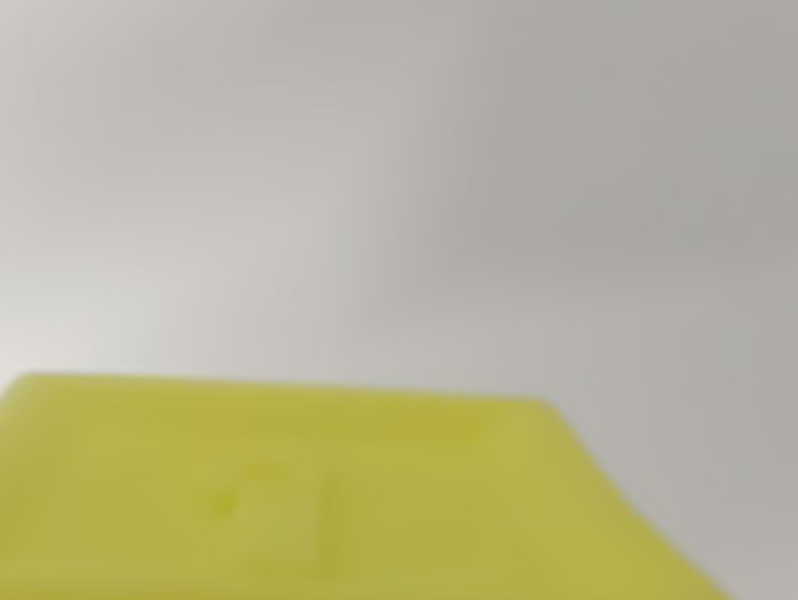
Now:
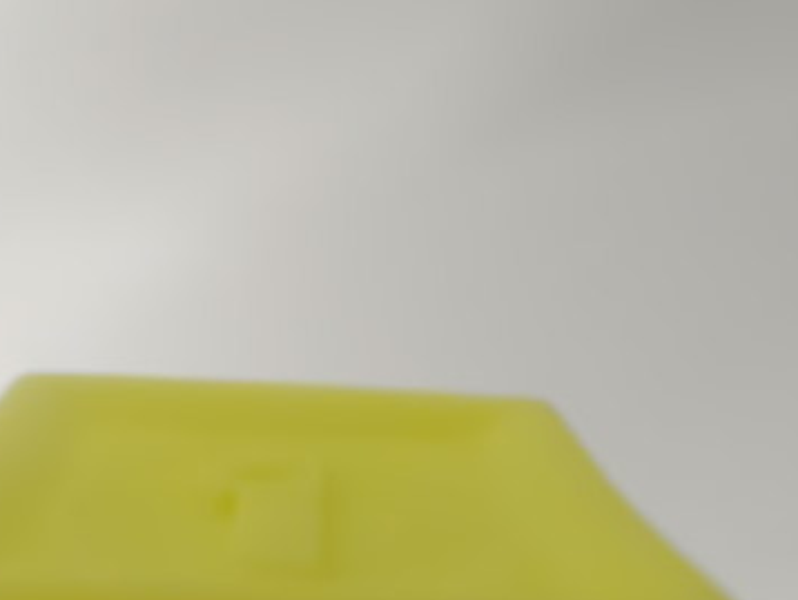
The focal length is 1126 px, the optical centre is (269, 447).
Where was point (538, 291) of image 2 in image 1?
[619, 351]
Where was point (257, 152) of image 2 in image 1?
[247, 170]
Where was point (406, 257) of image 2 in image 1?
[446, 308]
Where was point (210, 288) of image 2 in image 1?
[186, 349]
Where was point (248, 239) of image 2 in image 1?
[236, 285]
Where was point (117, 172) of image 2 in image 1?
[60, 197]
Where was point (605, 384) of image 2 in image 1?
[705, 472]
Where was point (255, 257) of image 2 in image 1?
[245, 308]
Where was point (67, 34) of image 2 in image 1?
out of view
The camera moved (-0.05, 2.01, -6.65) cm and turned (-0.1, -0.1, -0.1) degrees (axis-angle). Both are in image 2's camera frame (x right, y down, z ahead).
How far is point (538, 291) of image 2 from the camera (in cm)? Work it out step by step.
Same point in image 1: (619, 351)
Lens distortion: small
Without the rotation = (619, 351) rotated by (0.1, 0.1, 0.1) degrees = (621, 350)
Parallax in x = 621 - 538 = 83 px
Pixels from centre = 621 - 269 = 352 px
Depth = (focal length * move right - pixels from centre * move ahead) / parallax = (1126 * (-0.05) - 352 * (-6.65)) / 83 = (-56.3 - (-2340.8)) / 83 = 2284.5 / 83 = 27.5 cm
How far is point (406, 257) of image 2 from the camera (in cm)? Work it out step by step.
Same point in image 1: (446, 308)
Lens distortion: small
Without the rotation = (446, 308) rotated by (0.1, 0.1, 0.1) degrees = (448, 306)
Parallax in y = 306 - 257 = 49 px
Pixels from centre = 306 - 447 = -141 px
Depth = (focal length * move down - pixels from centre * move ahead) / parallax = (1126 * 2.01 - (-141) * (-6.65)) / 49 = (2263.26 - 937.65) / 49 = 1325.61 / 49 = 27.1 cm
